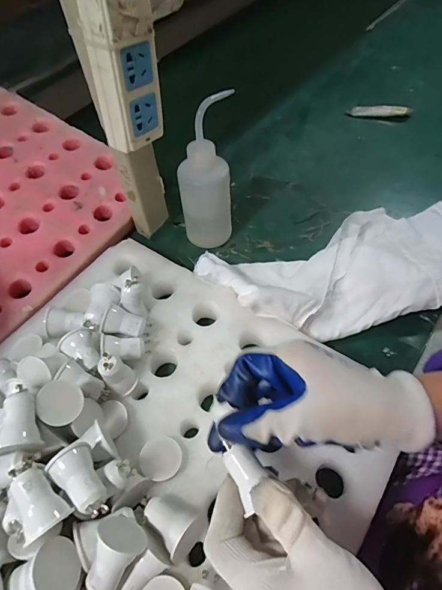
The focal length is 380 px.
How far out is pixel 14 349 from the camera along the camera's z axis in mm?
390

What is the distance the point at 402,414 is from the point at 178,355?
0.695ft

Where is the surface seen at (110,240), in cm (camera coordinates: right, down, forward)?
(-14.1, -7.0, 48.5)

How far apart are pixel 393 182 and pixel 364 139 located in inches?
4.69

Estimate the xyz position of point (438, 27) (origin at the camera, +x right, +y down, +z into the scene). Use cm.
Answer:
(50.3, -61.8, 87.5)

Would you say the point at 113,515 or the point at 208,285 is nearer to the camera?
the point at 113,515

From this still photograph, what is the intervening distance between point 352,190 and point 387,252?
0.159 meters

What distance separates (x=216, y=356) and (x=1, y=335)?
0.236m

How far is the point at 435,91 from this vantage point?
0.695 meters

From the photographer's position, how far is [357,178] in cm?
57.8

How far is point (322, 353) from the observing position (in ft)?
0.877

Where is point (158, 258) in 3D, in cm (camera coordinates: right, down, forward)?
(-7.4, -4.4, 45.4)

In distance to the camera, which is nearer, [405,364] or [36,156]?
[405,364]

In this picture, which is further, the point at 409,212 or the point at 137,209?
the point at 409,212

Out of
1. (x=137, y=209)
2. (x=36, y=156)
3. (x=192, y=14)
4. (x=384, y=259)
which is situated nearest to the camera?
(x=384, y=259)

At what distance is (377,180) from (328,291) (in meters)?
0.255

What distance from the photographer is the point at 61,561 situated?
0.244 meters

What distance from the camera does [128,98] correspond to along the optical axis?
339 mm

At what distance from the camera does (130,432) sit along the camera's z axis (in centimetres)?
33.7

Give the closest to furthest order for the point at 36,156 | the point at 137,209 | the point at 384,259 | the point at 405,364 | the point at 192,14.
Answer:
1. the point at 405,364
2. the point at 384,259
3. the point at 137,209
4. the point at 36,156
5. the point at 192,14

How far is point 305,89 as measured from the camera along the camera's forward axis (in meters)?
0.704

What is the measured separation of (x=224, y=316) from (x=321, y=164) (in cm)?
34.1

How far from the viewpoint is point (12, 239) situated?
0.472 meters
